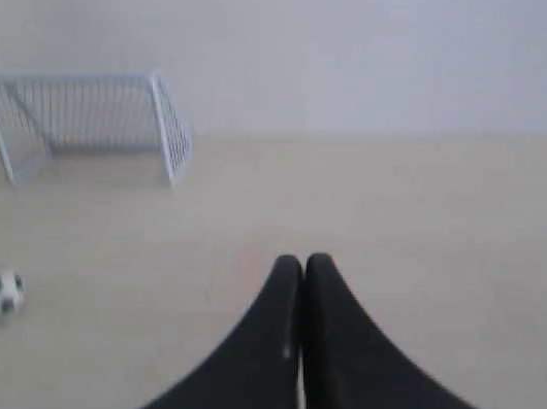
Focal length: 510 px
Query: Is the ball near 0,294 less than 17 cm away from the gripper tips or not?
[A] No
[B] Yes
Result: A
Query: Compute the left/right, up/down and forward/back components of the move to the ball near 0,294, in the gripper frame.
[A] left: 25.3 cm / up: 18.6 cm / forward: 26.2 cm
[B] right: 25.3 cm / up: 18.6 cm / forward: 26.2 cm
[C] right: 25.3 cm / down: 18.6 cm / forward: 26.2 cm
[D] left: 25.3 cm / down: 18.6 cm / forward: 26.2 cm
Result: D
